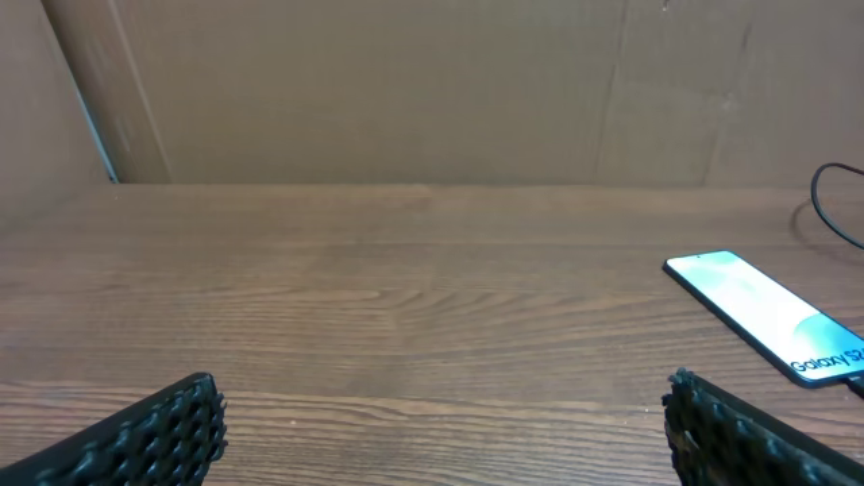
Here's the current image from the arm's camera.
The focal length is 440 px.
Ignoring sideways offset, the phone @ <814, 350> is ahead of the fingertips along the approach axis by 0.181 m.
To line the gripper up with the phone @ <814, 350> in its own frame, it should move 0.280 m to the right and 0.137 m down.
